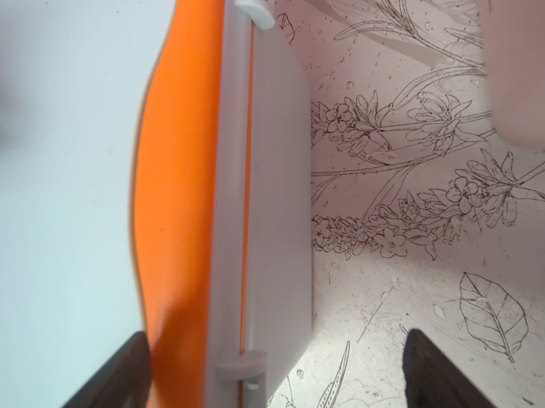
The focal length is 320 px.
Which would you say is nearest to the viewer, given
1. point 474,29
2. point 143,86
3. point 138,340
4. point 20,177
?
point 138,340

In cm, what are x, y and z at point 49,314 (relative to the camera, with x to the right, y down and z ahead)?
(-8.2, 3.7, 12.2)

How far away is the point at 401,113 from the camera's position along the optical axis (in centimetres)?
23.1

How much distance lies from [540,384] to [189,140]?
0.757 feet

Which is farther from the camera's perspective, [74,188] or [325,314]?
[325,314]

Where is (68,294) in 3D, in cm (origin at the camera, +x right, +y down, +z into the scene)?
(-7.3, 3.0, 11.9)

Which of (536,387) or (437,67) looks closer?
(536,387)

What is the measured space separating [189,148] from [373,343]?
0.18 meters

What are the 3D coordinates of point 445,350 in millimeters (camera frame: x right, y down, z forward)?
(109, 85, 209)

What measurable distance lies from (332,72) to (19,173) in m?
0.22

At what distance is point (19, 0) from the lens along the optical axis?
0.15 meters

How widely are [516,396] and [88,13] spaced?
29.2 centimetres

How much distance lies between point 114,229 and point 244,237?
0.150 feet

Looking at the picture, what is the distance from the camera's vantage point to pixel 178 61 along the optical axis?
111 mm

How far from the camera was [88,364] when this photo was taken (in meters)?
0.11

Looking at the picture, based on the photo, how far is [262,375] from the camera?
0.11 m

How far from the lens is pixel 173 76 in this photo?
111 mm

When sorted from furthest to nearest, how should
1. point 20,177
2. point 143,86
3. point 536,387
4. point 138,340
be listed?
point 536,387, point 20,177, point 143,86, point 138,340

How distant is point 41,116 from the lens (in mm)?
135

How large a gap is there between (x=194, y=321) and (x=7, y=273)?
90mm

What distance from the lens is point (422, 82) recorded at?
227mm

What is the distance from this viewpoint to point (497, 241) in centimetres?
20.3

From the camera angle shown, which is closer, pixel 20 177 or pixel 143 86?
pixel 143 86
